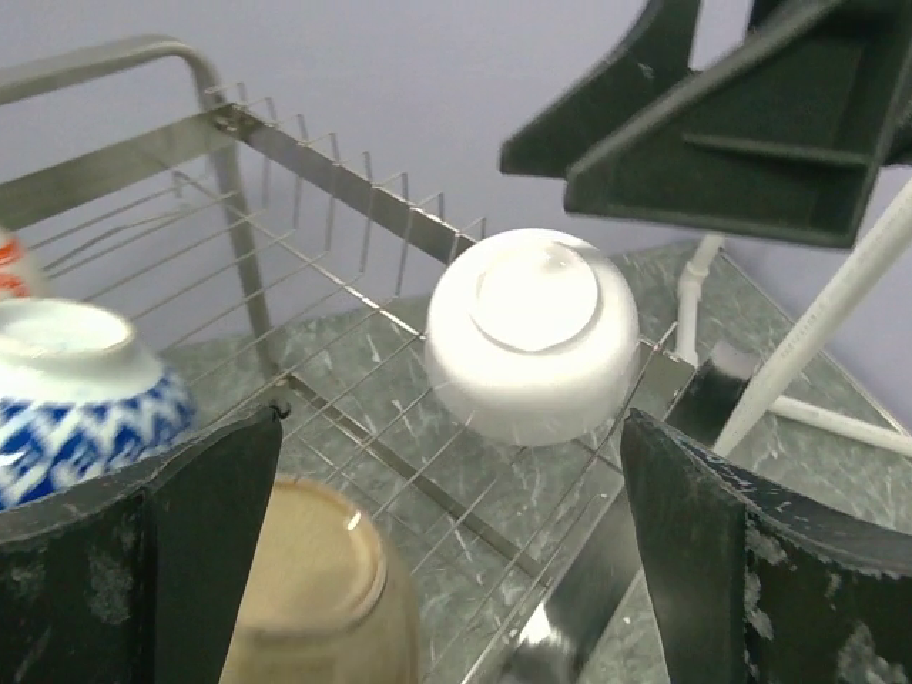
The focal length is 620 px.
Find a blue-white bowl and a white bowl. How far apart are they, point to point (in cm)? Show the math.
Blue-white bowl: at (27, 402), depth ≈ 18.7 cm
White bowl: at (530, 342), depth ≈ 26.5 cm
Gap across the image ≈ 16.3 cm
Depth gap = 26.5 − 18.7 = 7.8 cm
Total distance = √(gap across the image² + depth gap²) = √(16.3² + 7.8²) = 18.1 cm
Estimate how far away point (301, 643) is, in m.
0.149
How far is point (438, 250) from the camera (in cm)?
37.6
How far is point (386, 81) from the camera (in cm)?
63.1
